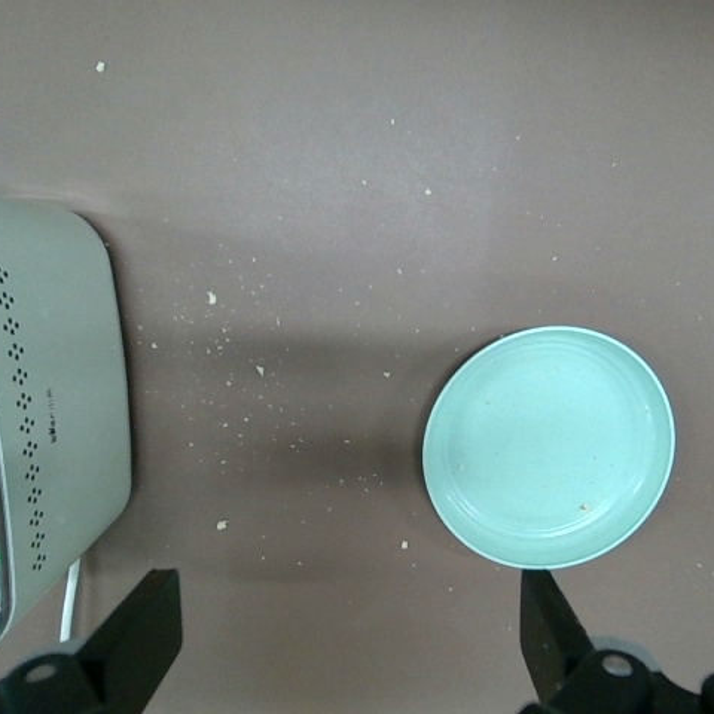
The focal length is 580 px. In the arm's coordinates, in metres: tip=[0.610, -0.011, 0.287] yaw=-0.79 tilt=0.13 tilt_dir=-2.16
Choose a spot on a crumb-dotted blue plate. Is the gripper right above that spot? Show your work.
Crumb-dotted blue plate: at (551, 435)
Spot straight below the gripper: (365, 363)
Error right in the picture ≈ 0.148 m
Error up in the picture ≈ -0.062 m
Picture right, in the arm's axes = (cos(yaw), sin(yaw)) = (cos(-0.79), sin(-0.79)) = (0.704, -0.710)
Picture up, in the arm's axes = (-sin(yaw), cos(yaw)) = (0.710, 0.704)
Move = error right × picture right + error up × picture up = 0.148 × (0.704, -0.710) + (-0.062) × (0.710, 0.704) = (0.060, -0.149) m
Goal = tip + move = (0.610, -0.011) + (0.060, -0.149) = (0.670, -0.160) m
Length of the move = √(0.060² + (-0.149)²) = 0.161 m
Lined up (within 0.02 m)? 0.161 ≥ 0.02, so no
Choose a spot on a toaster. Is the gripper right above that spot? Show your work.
Toaster: at (18, 400)
Spot straight below the gripper: (365, 363)
Error right in the picture ≈ -0.178 m
Error up in the picture ≈ 0.018 m (measured in the arm's xy plane; from this camera angle, the point appears below the landing spot)
Picture right, in the arm's axes = (cos(yaw), sin(yaw)) = (cos(-0.79), sin(-0.79)) = (0.704, -0.710)
Picture up, in the arm's axes = (-sin(yaw), cos(yaw)) = (0.710, 0.704)
Move = error right × picture right + error up × picture up = -0.178 × (0.704, -0.710) + 0.018 × (0.710, 0.704) = (-0.113, 0.139) m
Goal = tip + move = (0.610, -0.011) + (-0.113, 0.139) = (0.497, 0.128) m
Length of the move = √((-0.113)² + 0.139²) = 0.179 m
Lined up (within 0.02 m)? 0.179 ≥ 0.02, so no
